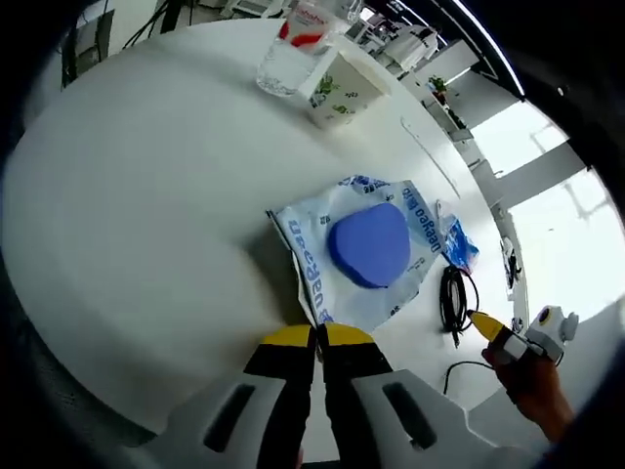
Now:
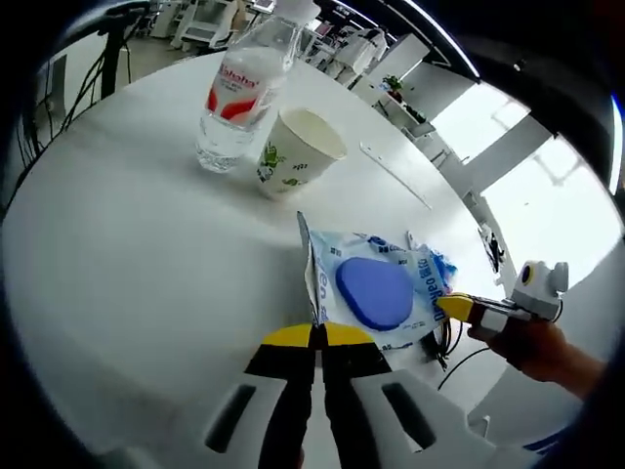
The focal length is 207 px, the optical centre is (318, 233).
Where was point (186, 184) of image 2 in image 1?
[243, 95]
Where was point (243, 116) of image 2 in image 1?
[309, 46]
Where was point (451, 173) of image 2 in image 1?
[483, 182]
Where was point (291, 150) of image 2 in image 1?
[346, 80]
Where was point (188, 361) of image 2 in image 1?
[202, 230]
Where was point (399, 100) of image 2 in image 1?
[443, 102]
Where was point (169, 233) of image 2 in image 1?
[221, 122]
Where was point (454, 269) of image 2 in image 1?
[476, 251]
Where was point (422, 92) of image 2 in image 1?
[466, 100]
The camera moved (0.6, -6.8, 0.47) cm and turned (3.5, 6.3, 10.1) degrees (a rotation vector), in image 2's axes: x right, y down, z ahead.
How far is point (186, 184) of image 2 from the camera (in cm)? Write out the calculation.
Same point in image 1: (243, 95)
Lens distortion: too large to triangulate
Estimated depth ≈ 16.0 cm
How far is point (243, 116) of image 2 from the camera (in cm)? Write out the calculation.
Same point in image 1: (309, 46)
Lens distortion: too large to triangulate
Estimated depth ≈ 13.4 cm
